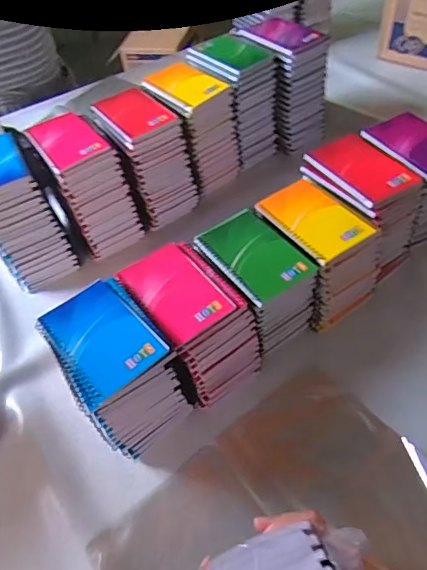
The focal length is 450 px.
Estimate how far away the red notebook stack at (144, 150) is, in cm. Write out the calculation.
Opposite edges: (122, 90), (183, 216)
Actual size ≈ 22.6 cm
Size in the image = √((183 - 122)² + (216 - 90)²) = 140 px
Depth = focal length · actual size / size in the image = 450 · 22.6 / 140 = 72.6 cm
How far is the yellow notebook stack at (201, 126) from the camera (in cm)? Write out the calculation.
Opposite edges: (170, 64), (234, 180)
Actual size ≈ 23.3 cm
Size in the image = √((234 - 170)² + (180 - 64)²) = 132 px
Depth = focal length · actual size / size in the image = 450 · 23.3 / 132 = 79.4 cm
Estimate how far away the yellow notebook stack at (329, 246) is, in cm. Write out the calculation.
Opposite edges: (296, 180), (359, 305)
Actual size ≈ 18.7 cm
Size in the image = √((359 - 296)² + (305 - 180)²) = 140 px
Depth = focal length · actual size / size in the image = 450 · 18.7 / 140 = 60.1 cm
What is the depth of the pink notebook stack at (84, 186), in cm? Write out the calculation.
Opposite edges: (54, 116), (127, 247)
Actual size ≈ 24.0 cm
Size in the image = √((127 - 54)² + (247 - 116)²) = 150 px
Depth = focal length · actual size / size in the image = 450 · 24.0 / 150 = 72.0 cm
